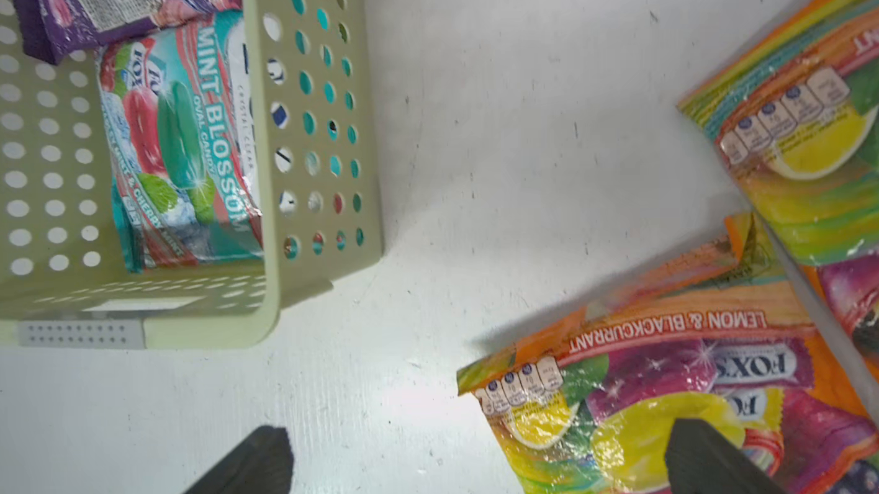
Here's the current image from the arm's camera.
the basket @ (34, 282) sideways correction	23.3 centimeters to the left
